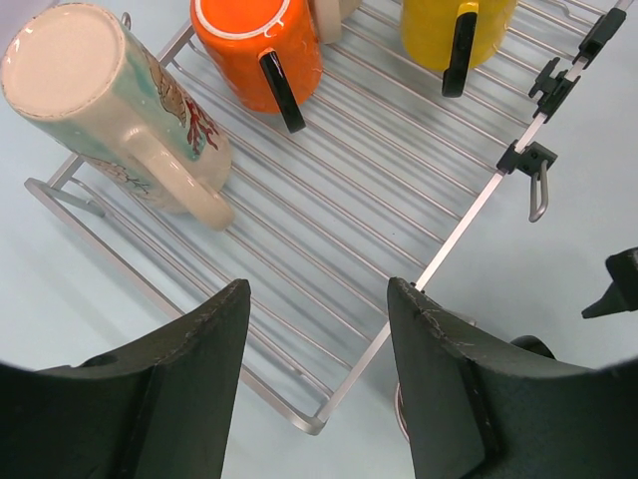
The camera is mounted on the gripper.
[INFO] the dish rack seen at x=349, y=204 side-to-side offset from the gripper axis (inches): right: 1.1
[INFO] the yellow mug seen at x=451, y=35 horizontal offset from tool tip (inches): right: 3.8
[INFO] the dish rack along-axis offset from the fingertips (inches): 6.9
[INFO] range to the orange mug seen at x=262, y=44 from gripper tips (inches): 7.8
[INFO] the yellow mug seen at x=451, y=35 depth along approach from fingertips (inches): 8.5
